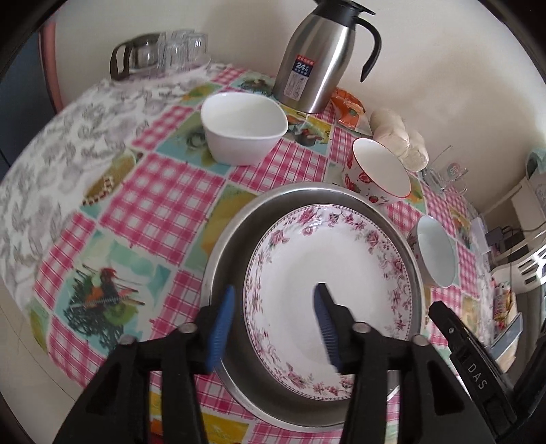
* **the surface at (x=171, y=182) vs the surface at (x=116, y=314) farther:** the surface at (x=171, y=182)
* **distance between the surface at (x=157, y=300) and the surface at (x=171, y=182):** 140 mm
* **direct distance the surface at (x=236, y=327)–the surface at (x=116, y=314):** 129 mm
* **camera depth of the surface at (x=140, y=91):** 301 mm
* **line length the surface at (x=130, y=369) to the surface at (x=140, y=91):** 493 mm
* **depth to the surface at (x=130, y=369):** 49 mm
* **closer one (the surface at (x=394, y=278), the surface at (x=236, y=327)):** the surface at (x=236, y=327)
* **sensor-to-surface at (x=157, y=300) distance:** 173 mm
